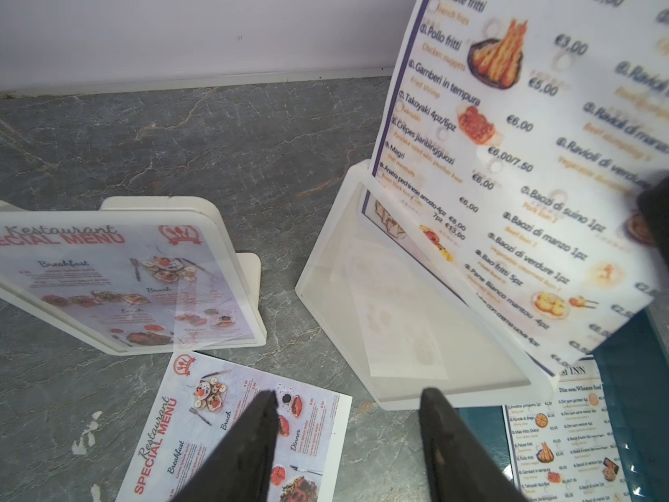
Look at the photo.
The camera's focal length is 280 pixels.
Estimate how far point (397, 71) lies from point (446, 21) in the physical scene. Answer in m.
0.03 meters
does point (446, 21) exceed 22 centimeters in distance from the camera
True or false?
False
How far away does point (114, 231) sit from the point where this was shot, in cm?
16 centimeters
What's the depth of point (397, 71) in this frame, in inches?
5 inches
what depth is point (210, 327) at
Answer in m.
0.28 meters
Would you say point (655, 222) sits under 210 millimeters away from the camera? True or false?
True
